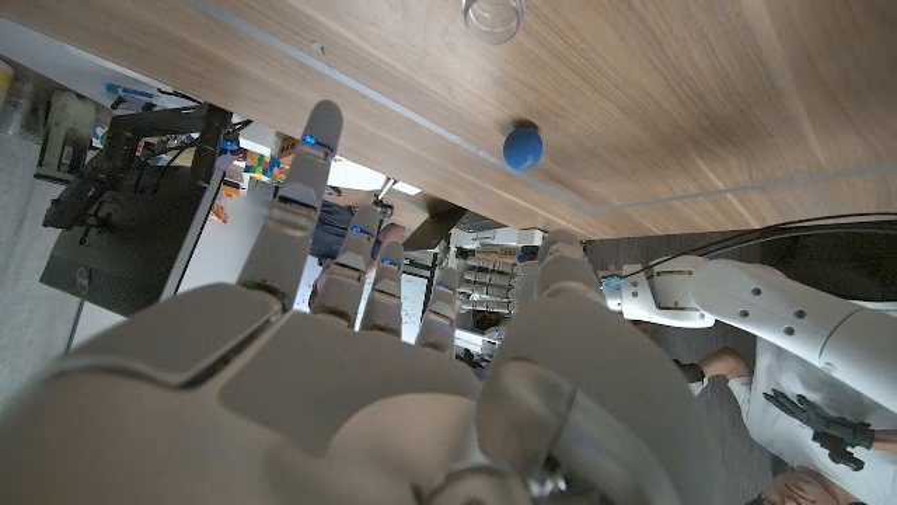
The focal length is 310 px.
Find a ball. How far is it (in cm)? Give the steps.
Position in the image: (524, 139)
Edge pixels: (503, 148), (541, 148)
Size in the image = 541 − 503 = 38 px
Actual size ≈ 5.2 cm
Depth = focal length × actual size ÷ size in the image = 310 × 5.2 ÷ 38 = 42.4 cm
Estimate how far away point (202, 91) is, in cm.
51.5
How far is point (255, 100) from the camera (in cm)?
51.1
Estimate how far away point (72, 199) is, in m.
0.682
